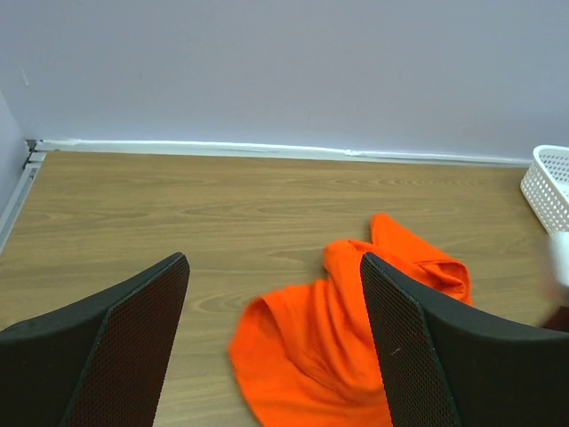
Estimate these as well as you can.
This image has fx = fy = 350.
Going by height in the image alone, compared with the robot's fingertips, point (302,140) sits higher.
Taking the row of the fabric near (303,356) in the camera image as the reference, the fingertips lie above it.
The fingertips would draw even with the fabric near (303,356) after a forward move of 5.0 cm.
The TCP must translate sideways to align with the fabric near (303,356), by 2.5 cm right.
